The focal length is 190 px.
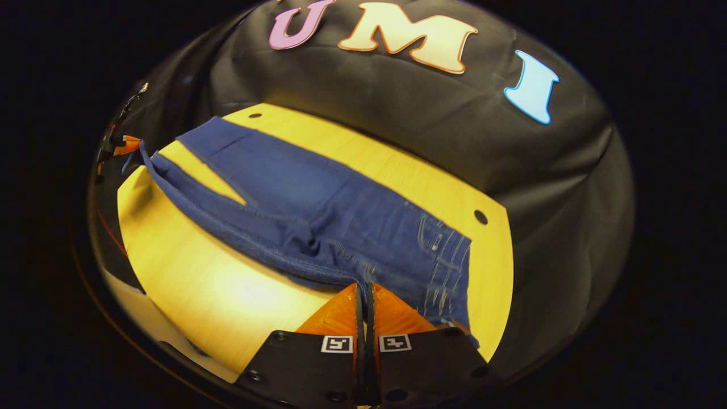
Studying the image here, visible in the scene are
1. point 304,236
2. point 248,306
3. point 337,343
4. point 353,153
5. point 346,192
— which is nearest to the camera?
point 337,343

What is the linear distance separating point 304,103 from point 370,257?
0.60 metres

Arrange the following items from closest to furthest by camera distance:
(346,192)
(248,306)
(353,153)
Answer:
(248,306) < (346,192) < (353,153)

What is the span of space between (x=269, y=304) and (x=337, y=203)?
233 millimetres

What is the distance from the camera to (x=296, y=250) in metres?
0.26

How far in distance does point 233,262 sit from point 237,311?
8.6 centimetres

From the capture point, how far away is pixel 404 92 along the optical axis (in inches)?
15.65

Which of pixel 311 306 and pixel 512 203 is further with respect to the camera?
pixel 512 203

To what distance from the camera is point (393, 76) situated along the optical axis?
1.216ft

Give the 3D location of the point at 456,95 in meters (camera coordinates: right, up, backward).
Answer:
(0.249, 0.348, -0.349)

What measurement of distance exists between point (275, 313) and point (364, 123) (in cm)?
58.4

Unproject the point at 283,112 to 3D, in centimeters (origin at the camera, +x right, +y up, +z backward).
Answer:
(-31.3, 42.4, -55.8)

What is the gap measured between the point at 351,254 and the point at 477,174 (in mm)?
491

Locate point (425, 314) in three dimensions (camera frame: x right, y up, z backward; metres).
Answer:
(0.097, -0.190, -0.233)

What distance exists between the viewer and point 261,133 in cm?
43.9

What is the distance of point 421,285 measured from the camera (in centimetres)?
27.3

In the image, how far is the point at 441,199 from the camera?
0.45 metres

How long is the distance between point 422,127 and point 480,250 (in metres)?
0.41

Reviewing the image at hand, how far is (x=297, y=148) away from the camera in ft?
1.39

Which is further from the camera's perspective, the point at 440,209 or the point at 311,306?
the point at 440,209

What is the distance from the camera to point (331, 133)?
1.745 ft

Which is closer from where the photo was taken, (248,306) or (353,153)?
(248,306)

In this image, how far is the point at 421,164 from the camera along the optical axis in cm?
53.9
